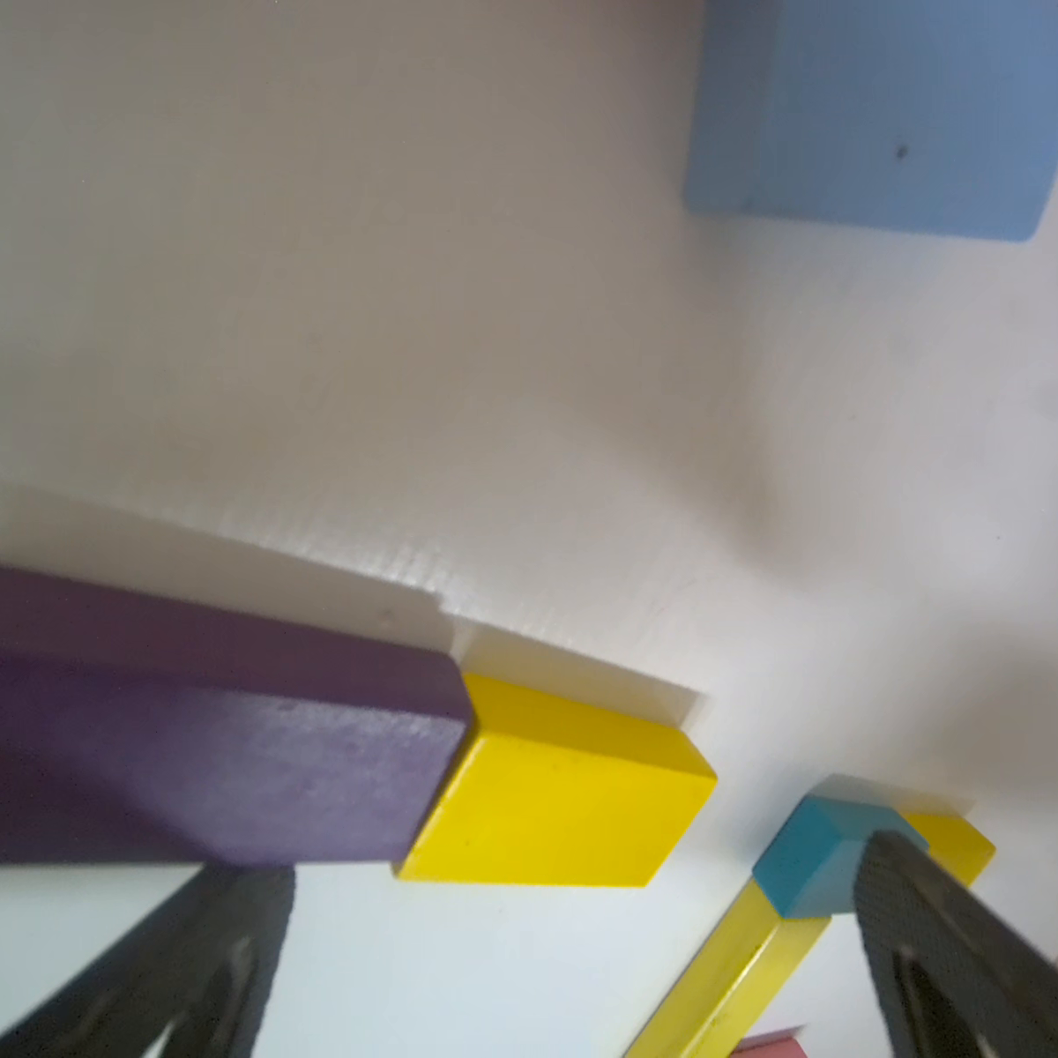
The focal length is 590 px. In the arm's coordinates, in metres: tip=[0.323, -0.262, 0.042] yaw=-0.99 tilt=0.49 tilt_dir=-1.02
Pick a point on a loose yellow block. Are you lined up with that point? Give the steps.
Loose yellow block: pixel (554, 798)
Going straight down, the gripper lands at: (548, 811)
Gap right in the image: about 0.001 m
Gap up in the image: about 0.003 m
Image right, in the arm's axes = (cos(yaw), sin(yaw)) = (cos(-0.99), sin(-0.99)) = (0.549, -0.836)
Image up, in the arm's axes = (-sin(yaw), cos(yaw)) = (0.836, 0.549)
Move = gap right * image right + gap up * image up = 0.001 * (0.549, -0.836) + 0.003 * (0.836, 0.549) = (0.003, 0.001) m
Target = tip + move = (0.323, -0.262) + (0.003, 0.001) = (0.326, -0.261) m
Length of the move = sqrt(0.003^2 + 0.001^2) = 0.003 m
Lined up (within 0.02 m)? 0.003 < 0.02, so yes
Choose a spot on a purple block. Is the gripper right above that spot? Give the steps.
Purple block: pixel (169, 741)
Going straight down, the gripper lands at: (548, 811)
Gap right in the image: about -0.047 m
Gap up in the image: about 0.036 m
Image right, in the arm's axes = (cos(yaw), sin(yaw)) = (cos(-0.99), sin(-0.99)) = (0.549, -0.836)
Image up, in the arm's axes = (-sin(yaw), cos(yaw)) = (0.836, 0.549)
Move = gap right * image right + gap up * image up = -0.047 * (0.549, -0.836) + 0.036 * (0.836, 0.549) = (0.004, 0.059) m
Target = tip + move = (0.323, -0.262) + (0.004, 0.059) = (0.327, -0.203) m
Length of the move = sqrt(0.004^2 + 0.059^2) = 0.059 m
Lined up (within 0.02 m)? 0.059 >= 0.02, so no
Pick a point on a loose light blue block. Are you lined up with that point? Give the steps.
Loose light blue block: pixel (882, 117)
Going straight down, the gripper lands at: (548, 811)
Gap right in the image: about 0.048 m
Gap up in the image: about 0.097 m
Image right, in the arm's axes = (cos(yaw), sin(yaw)) = (cos(-0.99), sin(-0.99)) = (0.549, -0.836)
Image up, in the arm's axes = (-sin(yaw), cos(yaw)) = (0.836, 0.549)
Move = gap right * image right + gap up * image up = 0.048 * (0.549, -0.836) + 0.097 * (0.836, 0.549) = (0.107, 0.013) m
Target = tip + move = (0.323, -0.262) + (0.107, 0.013) = (0.430, -0.249) m
Length of the move = sqrt(0.107^2 + 0.013^2) = 0.108 m
Lined up (within 0.02 m)? 0.108 >= 0.02, so no
